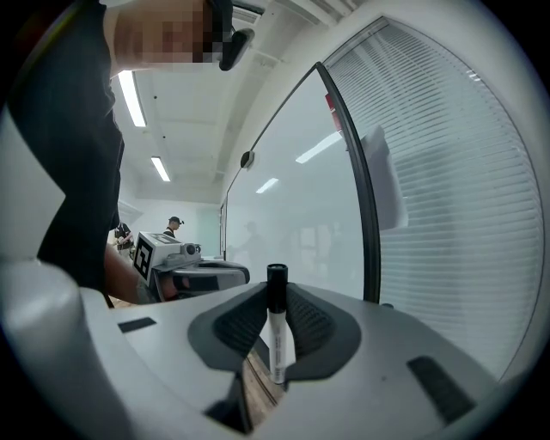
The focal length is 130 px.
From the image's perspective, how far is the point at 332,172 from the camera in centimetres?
22.4

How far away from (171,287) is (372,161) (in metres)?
0.35

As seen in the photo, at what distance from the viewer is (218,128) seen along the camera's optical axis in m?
2.26

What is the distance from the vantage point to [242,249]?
712mm

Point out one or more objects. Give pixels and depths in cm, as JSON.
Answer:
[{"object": "pale sheet", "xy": [388, 186], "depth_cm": 15.0}, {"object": "cap", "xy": [277, 289], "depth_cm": 10.6}, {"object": "black frame post", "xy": [364, 189], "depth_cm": 15.9}]

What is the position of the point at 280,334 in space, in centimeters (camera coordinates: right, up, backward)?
(0.5, -11.8, -10.6)

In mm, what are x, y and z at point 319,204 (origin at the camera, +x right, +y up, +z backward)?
(87, 29, -253)

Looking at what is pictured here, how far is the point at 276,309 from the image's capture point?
0.10 m

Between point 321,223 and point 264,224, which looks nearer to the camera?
point 321,223

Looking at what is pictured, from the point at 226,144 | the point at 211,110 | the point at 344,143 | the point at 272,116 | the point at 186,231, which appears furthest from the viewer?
the point at 186,231

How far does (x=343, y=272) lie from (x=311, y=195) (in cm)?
16.6

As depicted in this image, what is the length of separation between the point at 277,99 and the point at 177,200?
4656 mm

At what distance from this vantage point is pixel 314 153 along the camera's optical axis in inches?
10.42

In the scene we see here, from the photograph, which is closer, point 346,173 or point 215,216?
point 346,173

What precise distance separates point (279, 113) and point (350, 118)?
328 mm

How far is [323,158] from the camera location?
24.1 cm

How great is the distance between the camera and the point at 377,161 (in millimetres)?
159

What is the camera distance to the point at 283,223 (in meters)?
0.37
